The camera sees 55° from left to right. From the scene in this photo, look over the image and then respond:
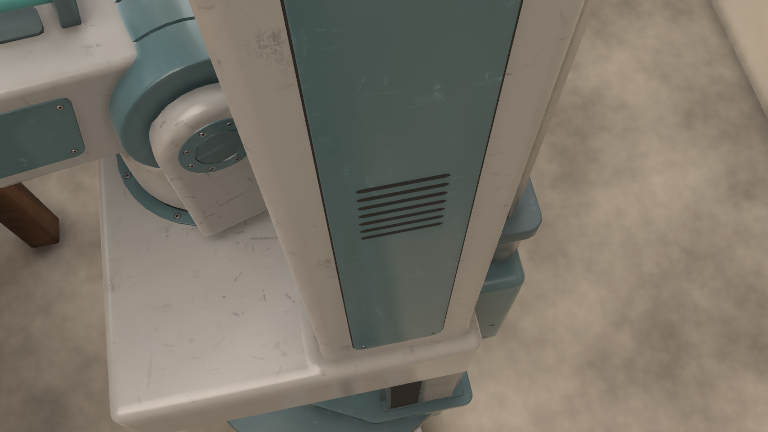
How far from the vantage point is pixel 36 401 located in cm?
136.5

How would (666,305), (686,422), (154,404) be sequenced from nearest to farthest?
(154,404) → (686,422) → (666,305)

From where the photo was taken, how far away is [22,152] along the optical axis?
1.487 ft

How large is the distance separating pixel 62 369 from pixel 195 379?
983 millimetres

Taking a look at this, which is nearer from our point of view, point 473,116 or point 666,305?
point 473,116

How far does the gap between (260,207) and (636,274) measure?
1071 mm

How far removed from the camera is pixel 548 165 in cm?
155.0

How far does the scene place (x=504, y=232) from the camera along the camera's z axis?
50.9cm

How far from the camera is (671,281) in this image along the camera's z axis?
4.742 feet

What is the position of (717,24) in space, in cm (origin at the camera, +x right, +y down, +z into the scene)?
(76.7, -44.0, 169.2)

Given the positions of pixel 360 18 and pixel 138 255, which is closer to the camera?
pixel 360 18

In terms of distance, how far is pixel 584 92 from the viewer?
5.321ft

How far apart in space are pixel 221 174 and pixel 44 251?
1.14 m

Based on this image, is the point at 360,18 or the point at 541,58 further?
the point at 541,58

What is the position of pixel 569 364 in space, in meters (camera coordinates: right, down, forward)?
(0.348, 0.279, 1.382)

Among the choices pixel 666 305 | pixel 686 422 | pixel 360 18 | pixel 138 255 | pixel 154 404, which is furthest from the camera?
pixel 666 305

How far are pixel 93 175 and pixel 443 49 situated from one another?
4.865 feet

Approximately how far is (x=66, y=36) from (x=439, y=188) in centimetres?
26.8

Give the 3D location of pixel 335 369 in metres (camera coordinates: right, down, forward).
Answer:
(-0.036, 0.113, 0.540)

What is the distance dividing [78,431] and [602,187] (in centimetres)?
112.3

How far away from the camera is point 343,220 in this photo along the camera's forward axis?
0.30m

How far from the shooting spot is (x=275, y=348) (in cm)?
54.9

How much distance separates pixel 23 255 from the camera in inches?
58.31
